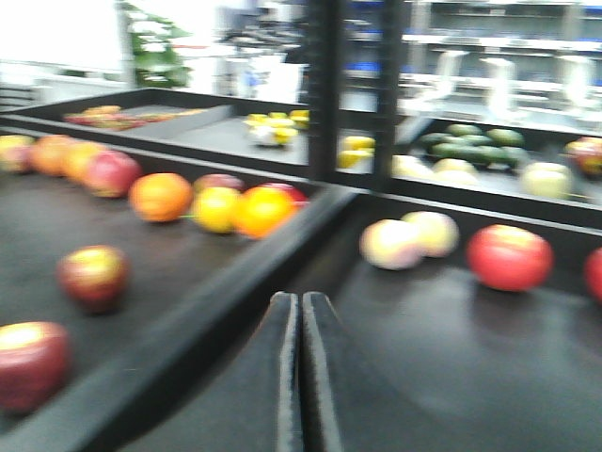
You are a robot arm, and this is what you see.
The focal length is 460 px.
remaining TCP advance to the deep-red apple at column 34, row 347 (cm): 25.9
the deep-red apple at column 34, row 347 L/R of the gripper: left
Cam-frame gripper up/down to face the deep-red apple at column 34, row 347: down
